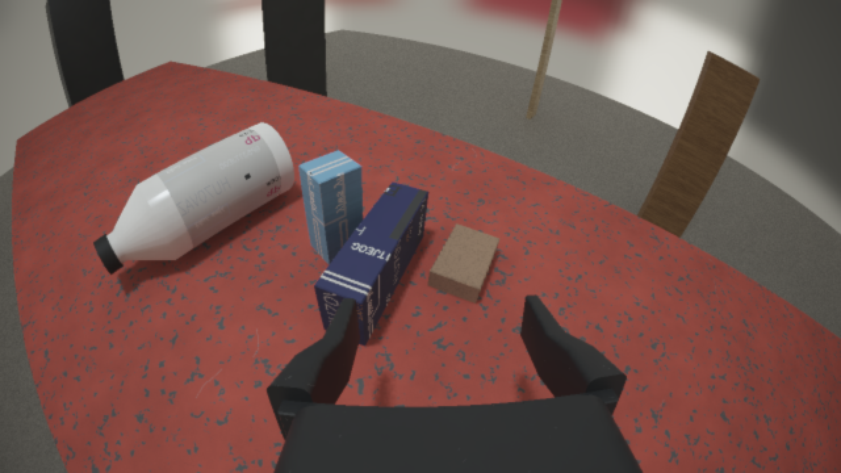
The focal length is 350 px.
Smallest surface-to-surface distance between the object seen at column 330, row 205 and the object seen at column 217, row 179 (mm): 55 mm
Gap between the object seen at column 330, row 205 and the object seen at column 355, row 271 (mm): 9 mm
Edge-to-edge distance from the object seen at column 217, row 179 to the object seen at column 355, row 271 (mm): 94 mm
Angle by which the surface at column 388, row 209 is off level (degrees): 0 deg
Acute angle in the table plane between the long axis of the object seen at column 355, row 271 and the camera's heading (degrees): 15 deg
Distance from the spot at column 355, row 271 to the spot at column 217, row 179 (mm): 141 mm
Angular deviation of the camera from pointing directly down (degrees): 48 deg
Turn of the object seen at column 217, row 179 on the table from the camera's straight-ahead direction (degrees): 32 deg
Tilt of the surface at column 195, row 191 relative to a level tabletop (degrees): 49 deg
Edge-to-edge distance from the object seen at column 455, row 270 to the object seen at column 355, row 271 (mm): 20 mm
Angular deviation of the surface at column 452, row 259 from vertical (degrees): 90 deg
